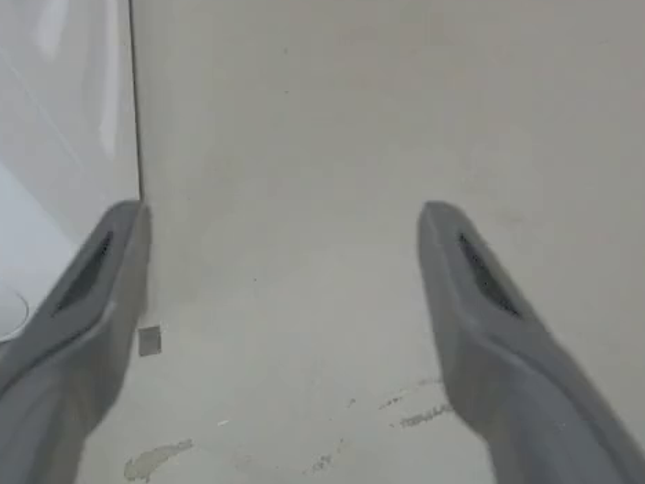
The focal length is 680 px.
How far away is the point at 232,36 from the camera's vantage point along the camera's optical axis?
0.61 meters

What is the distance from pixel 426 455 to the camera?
1.374 feet

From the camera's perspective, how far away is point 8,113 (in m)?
0.30

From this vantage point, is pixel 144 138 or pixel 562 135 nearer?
pixel 562 135

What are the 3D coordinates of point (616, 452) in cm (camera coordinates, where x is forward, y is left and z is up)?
(7.5, -3.0, -2.2)

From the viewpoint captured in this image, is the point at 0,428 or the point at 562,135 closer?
the point at 0,428

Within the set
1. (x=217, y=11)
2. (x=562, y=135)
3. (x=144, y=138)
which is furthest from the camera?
(x=217, y=11)

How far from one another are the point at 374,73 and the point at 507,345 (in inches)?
19.82

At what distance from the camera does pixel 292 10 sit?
615mm

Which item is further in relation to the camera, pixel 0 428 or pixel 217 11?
pixel 217 11

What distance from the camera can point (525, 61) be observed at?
0.55 metres

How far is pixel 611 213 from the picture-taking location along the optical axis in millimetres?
480

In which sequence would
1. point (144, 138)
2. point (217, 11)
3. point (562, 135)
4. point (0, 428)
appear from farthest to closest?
point (217, 11) → point (144, 138) → point (562, 135) → point (0, 428)

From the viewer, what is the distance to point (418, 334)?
1.494 ft

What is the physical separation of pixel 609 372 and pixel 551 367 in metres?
0.38

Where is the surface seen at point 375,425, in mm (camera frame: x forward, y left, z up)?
(431, -31, -112)

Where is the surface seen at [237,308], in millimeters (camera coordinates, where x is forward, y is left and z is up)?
(479, 61, -46)

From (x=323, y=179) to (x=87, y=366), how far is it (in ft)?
1.47

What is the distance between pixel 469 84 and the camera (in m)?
0.55

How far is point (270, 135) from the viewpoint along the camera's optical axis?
1.803 feet

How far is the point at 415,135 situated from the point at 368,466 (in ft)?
0.81

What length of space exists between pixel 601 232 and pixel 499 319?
419mm
